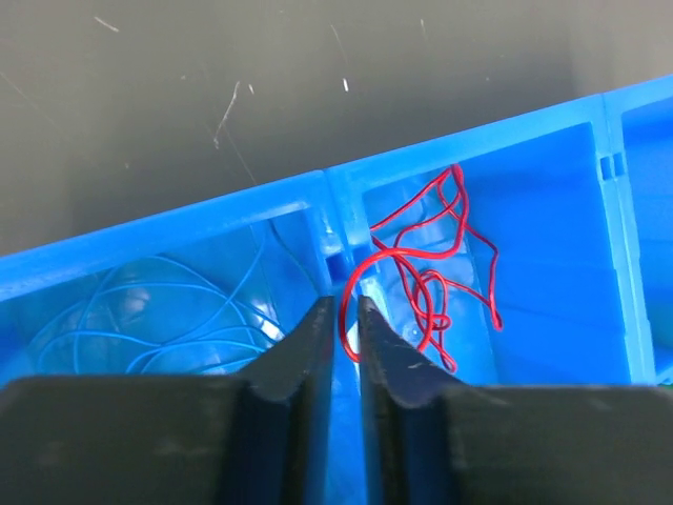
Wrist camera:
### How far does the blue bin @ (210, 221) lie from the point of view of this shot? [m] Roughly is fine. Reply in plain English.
The z-distance from the camera to the blue bin @ (210, 221) is 0.13 m.

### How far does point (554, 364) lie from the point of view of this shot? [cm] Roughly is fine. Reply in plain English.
The camera sees point (554, 364) at a depth of 27 cm.

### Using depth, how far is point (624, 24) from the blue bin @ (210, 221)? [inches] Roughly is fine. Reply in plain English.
Measured point to point, point (624, 24) and the blue bin @ (210, 221) are 17 in apart.

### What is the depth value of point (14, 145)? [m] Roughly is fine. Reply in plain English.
The distance from the camera to point (14, 145) is 0.20 m.

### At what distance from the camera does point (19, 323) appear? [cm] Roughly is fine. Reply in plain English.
Point (19, 323) has a depth from the camera of 20 cm.

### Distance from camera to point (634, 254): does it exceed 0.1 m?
Yes

